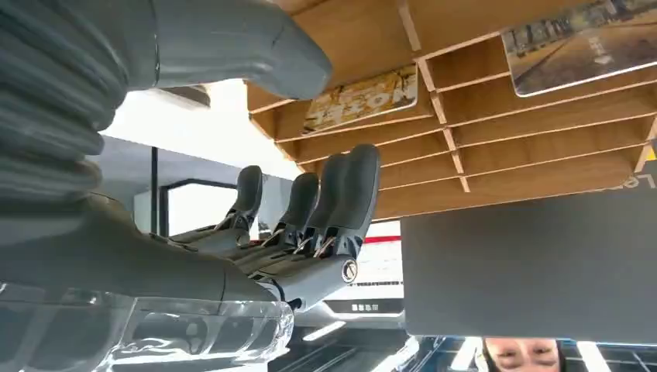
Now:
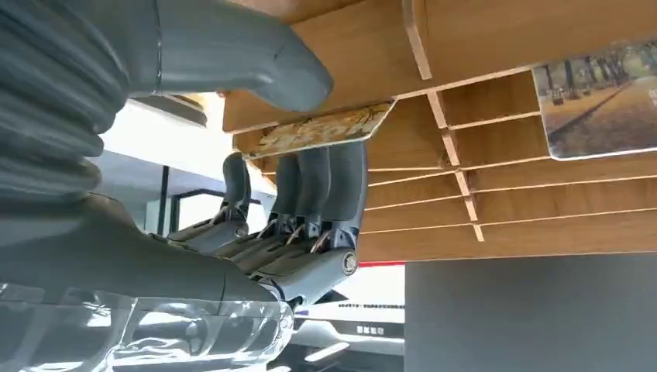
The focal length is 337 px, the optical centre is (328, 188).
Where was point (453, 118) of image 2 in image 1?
[440, 83]
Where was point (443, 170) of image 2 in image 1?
[433, 128]
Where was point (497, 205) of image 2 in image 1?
[479, 158]
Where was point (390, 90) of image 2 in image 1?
[388, 62]
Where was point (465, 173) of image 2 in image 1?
[451, 130]
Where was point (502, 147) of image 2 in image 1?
[481, 105]
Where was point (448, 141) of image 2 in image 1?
[436, 102]
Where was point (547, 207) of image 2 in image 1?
[521, 157]
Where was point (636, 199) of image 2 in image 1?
[591, 144]
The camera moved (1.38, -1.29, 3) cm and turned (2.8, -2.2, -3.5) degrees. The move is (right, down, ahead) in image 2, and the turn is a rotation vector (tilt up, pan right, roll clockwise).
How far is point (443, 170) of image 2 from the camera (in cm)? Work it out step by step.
In image 1: (433, 128)
Lens distortion: small
With the camera's turn undone = (433, 128) rotated by (-2.8, 2.2, 3.5) degrees = (450, 151)
Parallax in y = 151 - 170 = -19 px
Pixels from centre = 151 - 188 = -37 px
Depth = (focal length * move down - pixels from centre * move ahead) / parallax = (337 * (-1.29) - (-37) * 3) / (-19) = (-434.73 - (-111)) / (-19) = -323.73 / (-19) = 17.0 cm
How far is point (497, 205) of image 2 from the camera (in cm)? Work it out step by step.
In image 1: (479, 158)
Lens distortion: small
With the camera's turn undone = (479, 158) rotated by (-2.8, 2.2, 3.5) degrees = (495, 184)
Parallax in y = 184 - 205 = -21 px
Pixels from centre = 184 - 188 = -4 px
Depth = (focal length * move down - pixels from centre * move ahead) / parallax = (337 * (-1.29) - (-4) * 3) / (-21) = (-434.73 - (-12)) / (-21) = -422.73 / (-21) = 20.1 cm
